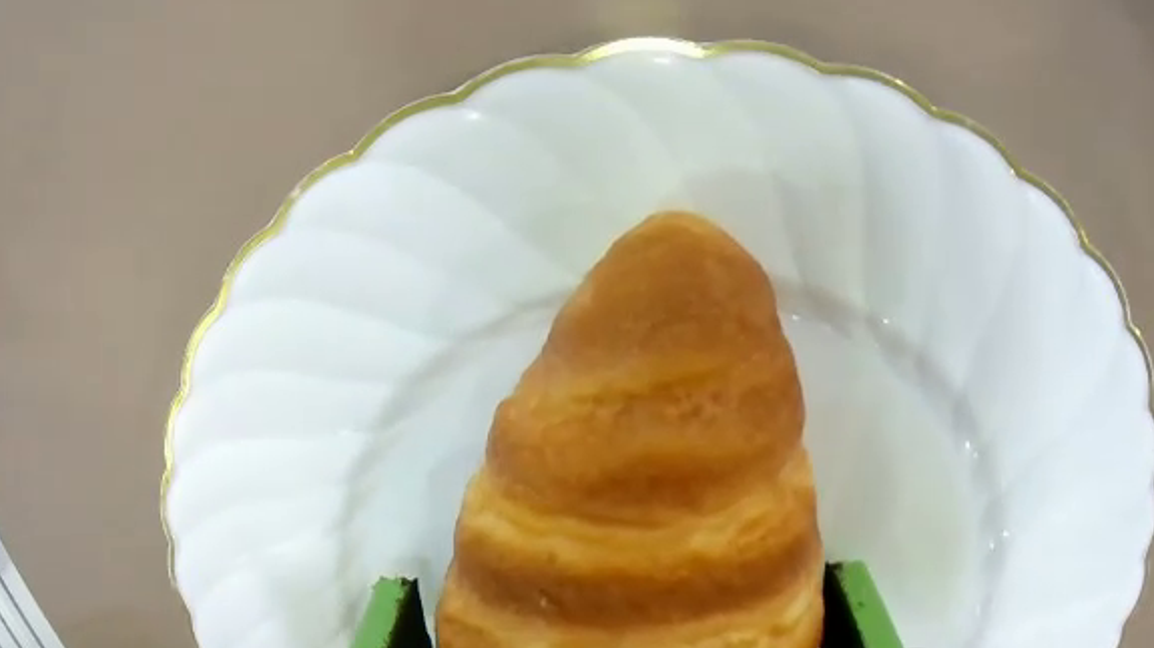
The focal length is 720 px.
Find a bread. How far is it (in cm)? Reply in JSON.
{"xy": [635, 498], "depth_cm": 10.1}
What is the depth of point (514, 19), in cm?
11.5
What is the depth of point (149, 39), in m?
0.12
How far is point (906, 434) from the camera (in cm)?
13.0
